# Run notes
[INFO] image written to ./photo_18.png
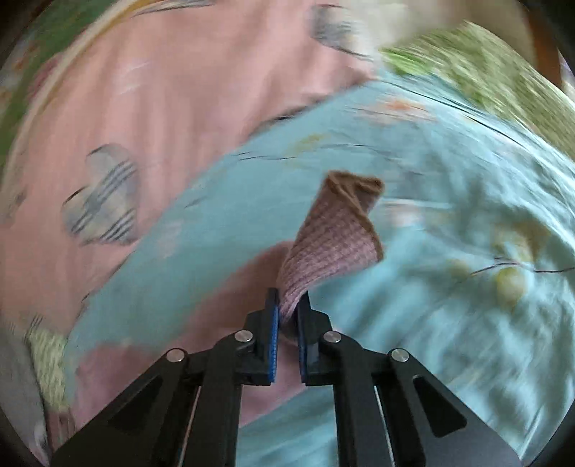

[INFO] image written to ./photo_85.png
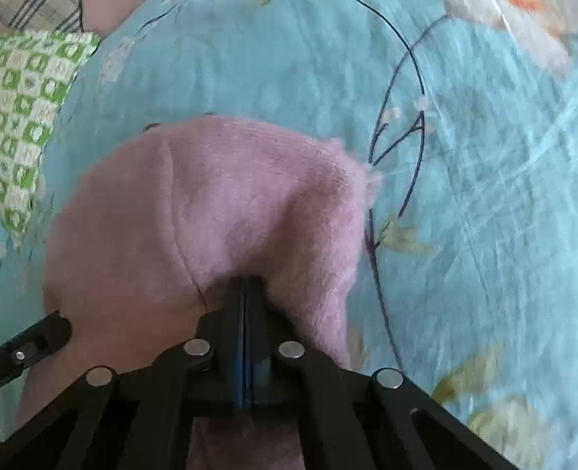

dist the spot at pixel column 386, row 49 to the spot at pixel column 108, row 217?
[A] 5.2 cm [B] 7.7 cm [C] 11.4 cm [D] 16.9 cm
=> D
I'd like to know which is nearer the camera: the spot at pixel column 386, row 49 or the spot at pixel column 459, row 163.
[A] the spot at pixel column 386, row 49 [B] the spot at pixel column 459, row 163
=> B
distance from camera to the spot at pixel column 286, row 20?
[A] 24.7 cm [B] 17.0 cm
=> B
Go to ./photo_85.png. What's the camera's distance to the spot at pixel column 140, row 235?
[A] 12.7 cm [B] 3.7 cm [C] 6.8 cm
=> A
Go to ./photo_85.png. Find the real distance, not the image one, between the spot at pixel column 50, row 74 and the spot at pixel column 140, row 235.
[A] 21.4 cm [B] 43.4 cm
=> B
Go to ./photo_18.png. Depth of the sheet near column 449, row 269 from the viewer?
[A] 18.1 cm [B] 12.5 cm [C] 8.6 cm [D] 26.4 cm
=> B
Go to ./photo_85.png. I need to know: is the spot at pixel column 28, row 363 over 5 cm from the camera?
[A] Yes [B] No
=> A
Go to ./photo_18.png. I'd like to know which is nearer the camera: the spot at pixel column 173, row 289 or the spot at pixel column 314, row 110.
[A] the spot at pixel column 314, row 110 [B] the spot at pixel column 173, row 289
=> B
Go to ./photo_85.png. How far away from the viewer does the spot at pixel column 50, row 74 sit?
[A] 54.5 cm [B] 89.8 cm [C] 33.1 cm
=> C
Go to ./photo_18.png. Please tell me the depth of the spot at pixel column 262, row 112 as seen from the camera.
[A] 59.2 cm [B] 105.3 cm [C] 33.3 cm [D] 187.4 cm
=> C
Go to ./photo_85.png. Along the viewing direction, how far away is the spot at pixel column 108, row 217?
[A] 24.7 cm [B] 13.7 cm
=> B
